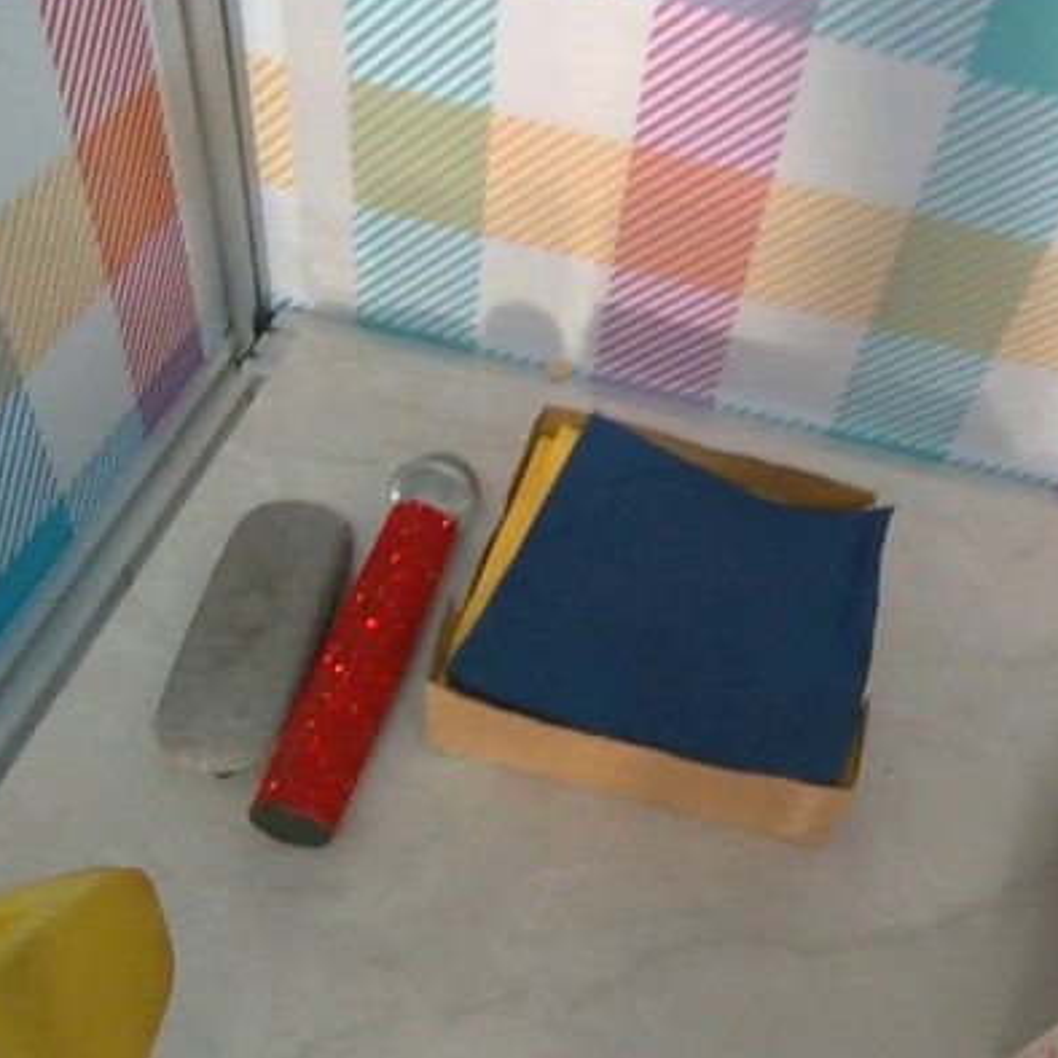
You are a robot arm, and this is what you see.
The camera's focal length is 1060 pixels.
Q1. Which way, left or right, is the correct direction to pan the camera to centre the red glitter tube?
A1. left

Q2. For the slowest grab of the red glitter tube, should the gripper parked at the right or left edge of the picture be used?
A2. right

